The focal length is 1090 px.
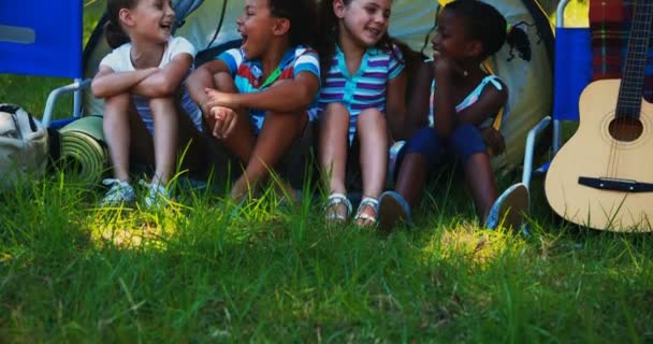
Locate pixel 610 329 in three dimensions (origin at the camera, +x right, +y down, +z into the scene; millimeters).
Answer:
(771, 427, 2945)

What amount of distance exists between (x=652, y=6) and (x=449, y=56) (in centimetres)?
79

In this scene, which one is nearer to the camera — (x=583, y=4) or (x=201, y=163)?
(x=201, y=163)

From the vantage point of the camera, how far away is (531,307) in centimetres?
296

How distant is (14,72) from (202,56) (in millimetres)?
810

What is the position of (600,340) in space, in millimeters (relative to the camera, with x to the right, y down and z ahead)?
(700, 429, 2770)

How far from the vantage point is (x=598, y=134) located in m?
3.90

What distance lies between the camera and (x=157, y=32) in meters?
4.28

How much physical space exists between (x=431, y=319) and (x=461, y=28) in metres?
1.65

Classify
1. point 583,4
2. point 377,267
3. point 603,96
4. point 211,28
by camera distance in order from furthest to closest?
point 583,4 > point 211,28 > point 603,96 > point 377,267

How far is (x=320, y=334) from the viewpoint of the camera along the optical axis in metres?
2.87

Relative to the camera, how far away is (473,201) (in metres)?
4.12

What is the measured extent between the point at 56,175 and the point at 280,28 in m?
1.02

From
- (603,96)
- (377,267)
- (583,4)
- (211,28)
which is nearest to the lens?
(377,267)

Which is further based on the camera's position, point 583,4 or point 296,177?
point 583,4

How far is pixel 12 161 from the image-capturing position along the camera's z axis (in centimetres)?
386

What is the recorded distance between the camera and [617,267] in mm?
3439

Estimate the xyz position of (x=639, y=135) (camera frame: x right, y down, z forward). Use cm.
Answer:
(113, -13, 391)

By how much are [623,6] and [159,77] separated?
1793 mm

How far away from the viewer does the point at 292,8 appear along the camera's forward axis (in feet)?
13.9

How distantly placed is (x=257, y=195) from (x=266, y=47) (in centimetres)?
61

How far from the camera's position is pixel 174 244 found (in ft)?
10.9

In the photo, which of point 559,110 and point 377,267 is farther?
point 559,110
